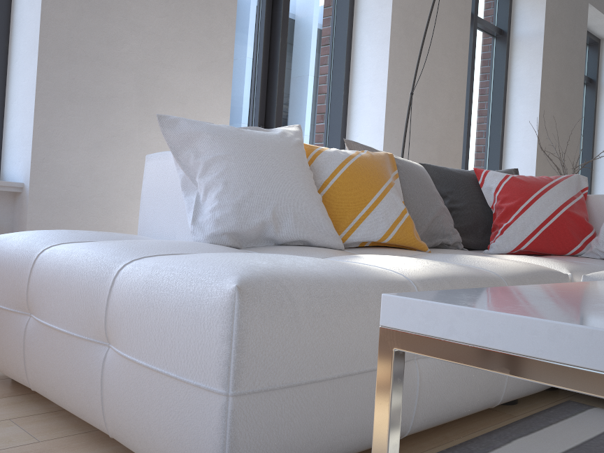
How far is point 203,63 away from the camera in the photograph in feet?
10.2

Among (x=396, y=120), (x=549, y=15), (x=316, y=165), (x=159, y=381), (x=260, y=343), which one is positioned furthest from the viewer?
(x=549, y=15)

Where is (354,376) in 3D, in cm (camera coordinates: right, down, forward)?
(10, 28, 117)

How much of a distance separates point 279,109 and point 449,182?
4.71 ft

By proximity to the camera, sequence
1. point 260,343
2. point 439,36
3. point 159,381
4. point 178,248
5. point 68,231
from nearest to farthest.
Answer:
point 260,343, point 159,381, point 178,248, point 68,231, point 439,36

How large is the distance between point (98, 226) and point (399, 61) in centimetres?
243

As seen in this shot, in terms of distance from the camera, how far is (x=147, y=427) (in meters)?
1.13

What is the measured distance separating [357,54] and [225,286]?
361 cm

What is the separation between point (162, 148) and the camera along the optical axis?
9.74 ft

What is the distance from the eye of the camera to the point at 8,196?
2.63 m

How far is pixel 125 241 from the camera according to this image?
1534 mm

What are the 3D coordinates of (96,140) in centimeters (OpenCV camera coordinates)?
(-90, -38, 274)

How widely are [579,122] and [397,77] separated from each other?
124 inches

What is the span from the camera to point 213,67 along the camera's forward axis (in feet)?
10.3

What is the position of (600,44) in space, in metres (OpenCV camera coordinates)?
(3.70, -2.25, 7.61)

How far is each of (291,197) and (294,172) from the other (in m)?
0.10

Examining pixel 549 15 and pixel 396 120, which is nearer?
pixel 396 120

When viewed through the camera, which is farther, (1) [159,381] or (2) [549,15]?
(2) [549,15]

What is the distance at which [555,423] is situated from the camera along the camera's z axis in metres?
1.68

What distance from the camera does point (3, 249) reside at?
172 centimetres

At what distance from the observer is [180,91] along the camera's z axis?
302 centimetres

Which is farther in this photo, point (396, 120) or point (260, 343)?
point (396, 120)

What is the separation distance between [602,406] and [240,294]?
4.78ft
